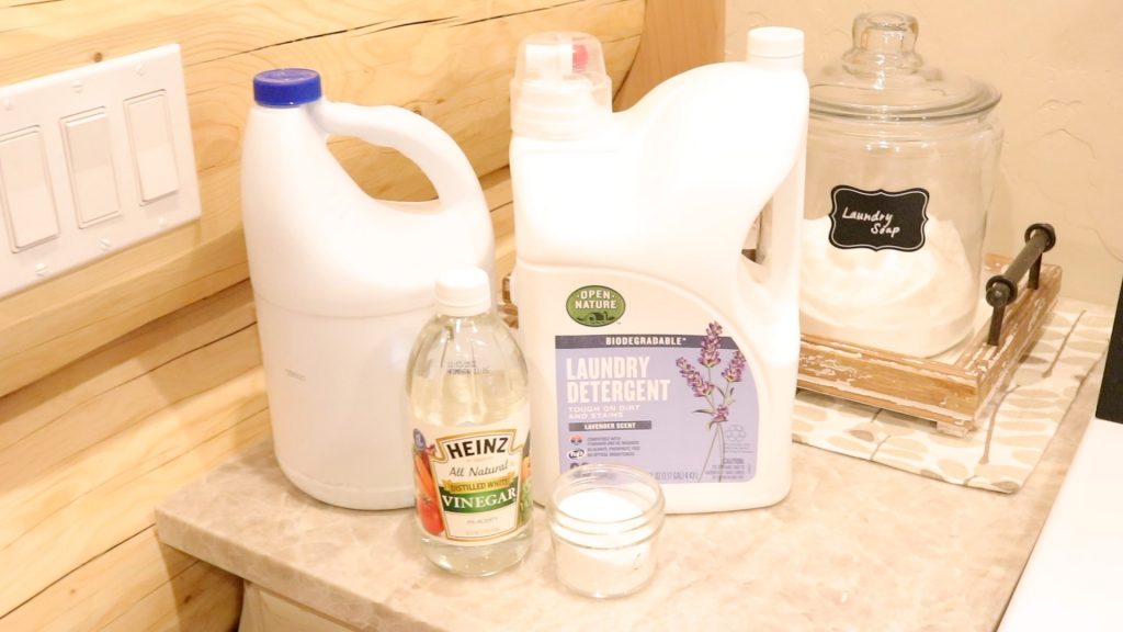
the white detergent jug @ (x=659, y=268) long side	1 ft
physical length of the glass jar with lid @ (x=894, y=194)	1 ft
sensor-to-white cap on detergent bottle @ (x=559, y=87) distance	4 ft
